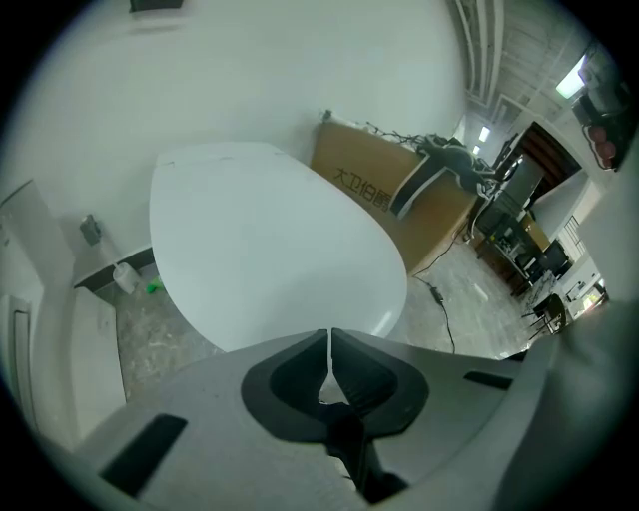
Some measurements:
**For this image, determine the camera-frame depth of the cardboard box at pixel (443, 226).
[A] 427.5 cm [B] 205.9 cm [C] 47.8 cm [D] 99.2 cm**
C

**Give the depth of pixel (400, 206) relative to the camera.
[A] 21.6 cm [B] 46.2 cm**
B

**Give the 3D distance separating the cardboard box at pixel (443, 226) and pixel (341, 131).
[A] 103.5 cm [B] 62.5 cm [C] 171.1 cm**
B

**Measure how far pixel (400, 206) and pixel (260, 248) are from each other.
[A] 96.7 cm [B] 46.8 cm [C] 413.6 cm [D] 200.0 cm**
B

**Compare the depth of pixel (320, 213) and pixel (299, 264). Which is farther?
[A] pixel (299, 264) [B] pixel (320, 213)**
B

